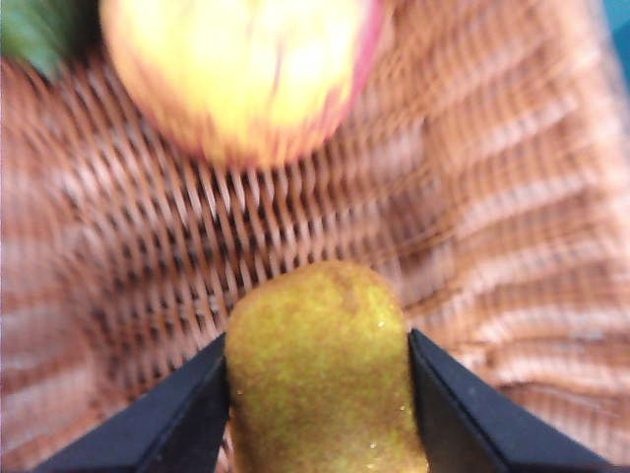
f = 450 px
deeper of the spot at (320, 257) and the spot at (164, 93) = the spot at (320, 257)
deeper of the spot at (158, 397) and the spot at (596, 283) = the spot at (596, 283)
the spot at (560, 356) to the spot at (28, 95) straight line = 19.3 cm
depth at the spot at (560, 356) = 14.2 cm
